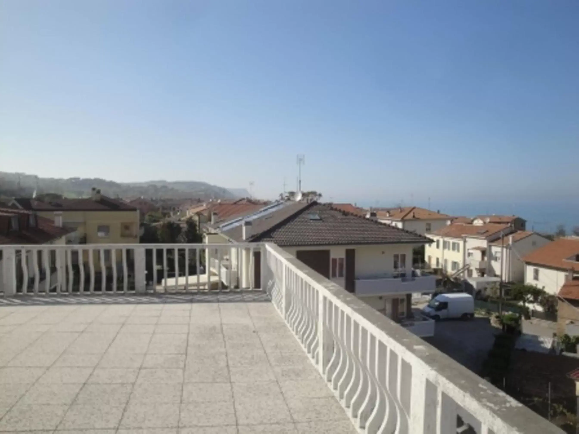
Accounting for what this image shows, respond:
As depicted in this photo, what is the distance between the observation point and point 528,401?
1738 cm

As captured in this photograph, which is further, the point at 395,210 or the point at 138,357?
the point at 395,210

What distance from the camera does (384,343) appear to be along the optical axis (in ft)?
6.97

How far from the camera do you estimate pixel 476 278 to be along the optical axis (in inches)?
1705

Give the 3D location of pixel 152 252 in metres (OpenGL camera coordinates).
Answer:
(-1.88, -0.49, -6.30)

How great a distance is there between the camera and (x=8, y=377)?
11.2 ft

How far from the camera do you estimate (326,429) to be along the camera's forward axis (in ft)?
8.82

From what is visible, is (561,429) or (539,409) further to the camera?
(539,409)

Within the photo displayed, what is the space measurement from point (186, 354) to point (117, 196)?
4865 cm

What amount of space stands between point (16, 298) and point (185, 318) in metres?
2.62

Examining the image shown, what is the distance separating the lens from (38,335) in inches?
176

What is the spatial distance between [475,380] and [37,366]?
3452mm

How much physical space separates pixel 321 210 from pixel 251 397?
1845 cm

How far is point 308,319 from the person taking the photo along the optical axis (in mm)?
4051

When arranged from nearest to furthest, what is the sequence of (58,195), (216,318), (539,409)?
(216,318)
(539,409)
(58,195)

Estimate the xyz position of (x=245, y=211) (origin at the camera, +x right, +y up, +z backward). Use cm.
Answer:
(-438, 59, -4538)

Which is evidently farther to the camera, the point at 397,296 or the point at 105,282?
the point at 397,296

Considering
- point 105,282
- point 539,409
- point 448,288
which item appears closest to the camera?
point 105,282

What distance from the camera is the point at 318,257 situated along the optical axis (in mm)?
18359

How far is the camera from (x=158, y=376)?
3471 mm

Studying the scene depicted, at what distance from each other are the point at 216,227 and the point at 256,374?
1851 centimetres

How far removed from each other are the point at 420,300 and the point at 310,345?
37405 mm

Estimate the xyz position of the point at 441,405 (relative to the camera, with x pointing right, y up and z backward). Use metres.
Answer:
(0.53, -0.66, -1.60)
